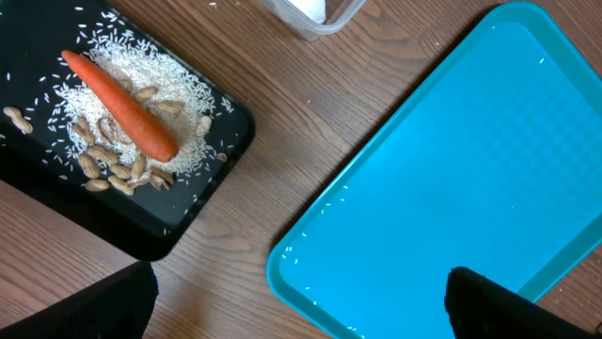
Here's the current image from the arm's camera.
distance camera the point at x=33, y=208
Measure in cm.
Looks like 31.8 cm.

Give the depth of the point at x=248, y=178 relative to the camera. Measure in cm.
33.1 cm or so.

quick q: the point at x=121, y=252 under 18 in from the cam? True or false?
True

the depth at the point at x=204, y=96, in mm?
303 mm from the camera.

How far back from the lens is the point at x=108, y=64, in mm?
About 288 mm.

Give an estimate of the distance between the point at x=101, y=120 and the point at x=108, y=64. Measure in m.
Somewhere around 0.054 m.

